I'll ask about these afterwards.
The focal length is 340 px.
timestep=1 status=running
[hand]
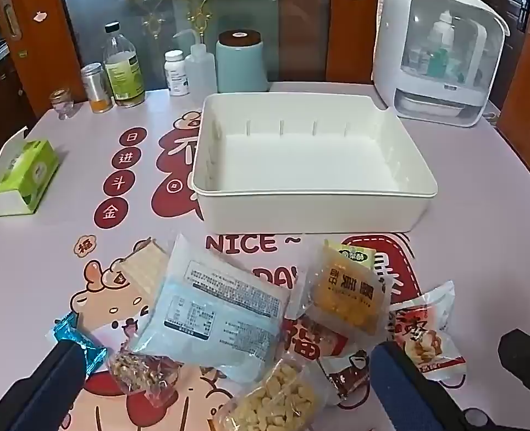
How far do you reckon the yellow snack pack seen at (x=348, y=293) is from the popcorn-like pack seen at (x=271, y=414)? About 6 inches.
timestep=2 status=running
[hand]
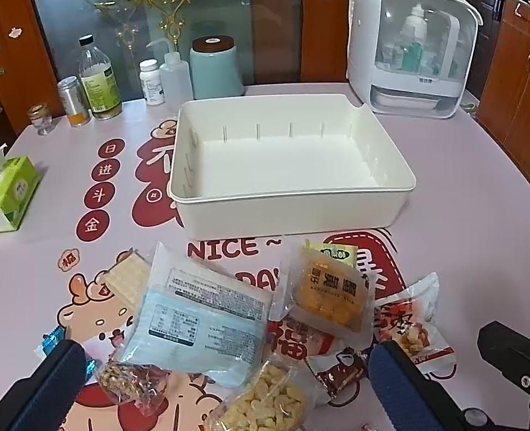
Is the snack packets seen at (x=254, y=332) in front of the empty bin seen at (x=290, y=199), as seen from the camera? Yes.
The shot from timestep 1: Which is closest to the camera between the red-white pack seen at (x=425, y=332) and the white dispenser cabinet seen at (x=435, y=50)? The red-white pack.
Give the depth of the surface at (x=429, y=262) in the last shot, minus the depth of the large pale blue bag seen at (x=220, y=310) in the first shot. 5 inches.
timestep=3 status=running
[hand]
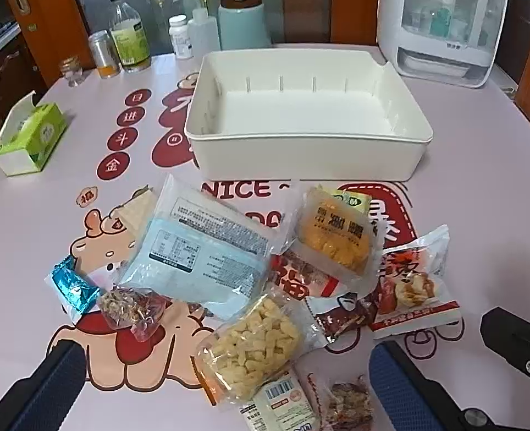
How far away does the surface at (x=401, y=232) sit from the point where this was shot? About 16 inches.
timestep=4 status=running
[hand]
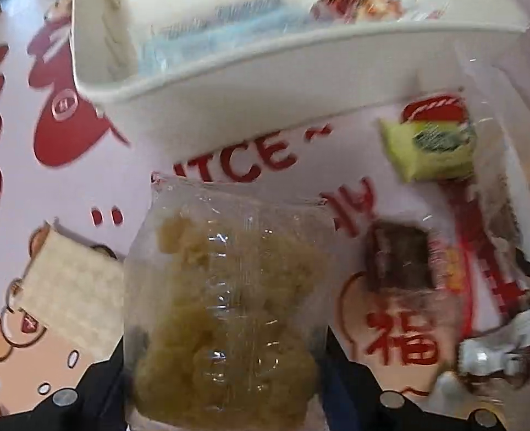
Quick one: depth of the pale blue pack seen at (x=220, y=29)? About 9 inches.
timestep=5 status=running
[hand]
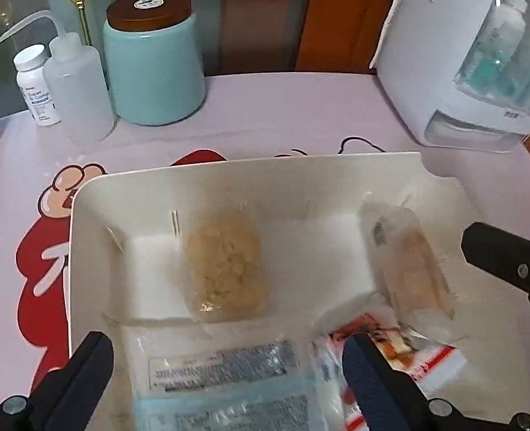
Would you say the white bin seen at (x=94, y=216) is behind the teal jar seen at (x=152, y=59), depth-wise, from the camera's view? No.
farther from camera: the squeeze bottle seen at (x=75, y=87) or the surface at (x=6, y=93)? The surface at (x=6, y=93).
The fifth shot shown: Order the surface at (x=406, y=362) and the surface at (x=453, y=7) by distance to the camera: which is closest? The surface at (x=406, y=362).
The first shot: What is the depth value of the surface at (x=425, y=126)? About 26 inches.
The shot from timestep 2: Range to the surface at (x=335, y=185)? About 21 inches.
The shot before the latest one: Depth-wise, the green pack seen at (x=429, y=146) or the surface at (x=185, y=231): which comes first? The surface at (x=185, y=231).
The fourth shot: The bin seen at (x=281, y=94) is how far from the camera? About 7 inches.
